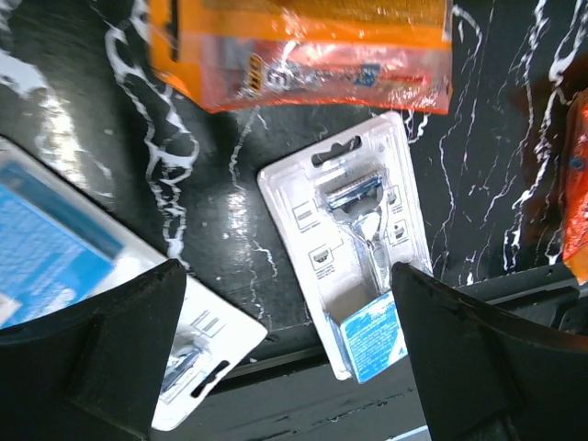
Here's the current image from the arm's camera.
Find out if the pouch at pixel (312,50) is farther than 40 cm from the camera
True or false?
false

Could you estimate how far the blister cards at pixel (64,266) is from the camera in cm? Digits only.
17.5

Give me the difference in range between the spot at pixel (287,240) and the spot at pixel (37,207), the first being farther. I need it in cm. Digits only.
6.9

